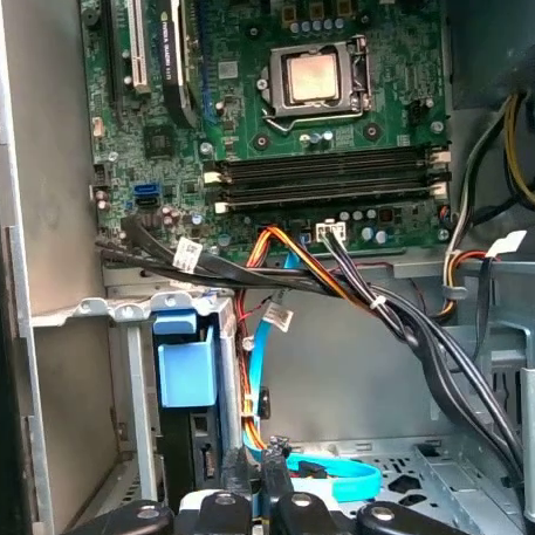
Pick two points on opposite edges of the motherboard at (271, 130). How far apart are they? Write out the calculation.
Physical size ≈ 24.4 cm
Endpoints: (90, 130), (446, 130)
Size in pixels = 446 − 90 = 356 px
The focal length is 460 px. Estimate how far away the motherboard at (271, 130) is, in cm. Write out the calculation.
Depth = focal length × physical size / size in pixels = 460 × 24.4 / 356 = 31.5 cm
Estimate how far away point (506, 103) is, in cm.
29.8
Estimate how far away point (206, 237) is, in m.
0.326
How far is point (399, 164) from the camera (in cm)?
30.9
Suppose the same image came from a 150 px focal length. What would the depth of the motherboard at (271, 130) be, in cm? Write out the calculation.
Depth = focal length × physical size / size in pixels = 150 × 24.4 / 356 = 10.3 cm
